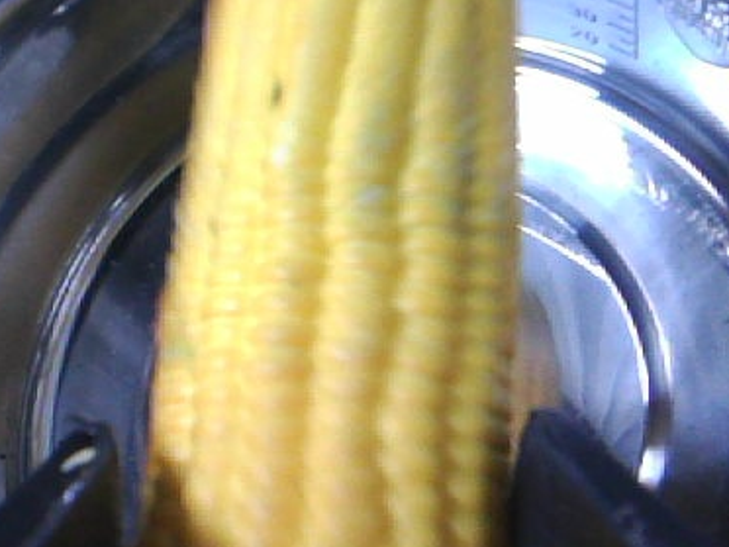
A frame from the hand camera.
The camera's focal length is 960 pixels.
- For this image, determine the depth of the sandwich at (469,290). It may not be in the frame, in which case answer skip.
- skip
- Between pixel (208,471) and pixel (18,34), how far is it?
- 14.2 cm
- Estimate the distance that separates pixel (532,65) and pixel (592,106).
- 1.7 cm
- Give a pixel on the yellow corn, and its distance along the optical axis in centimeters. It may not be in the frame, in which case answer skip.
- (353,228), 10.8 cm
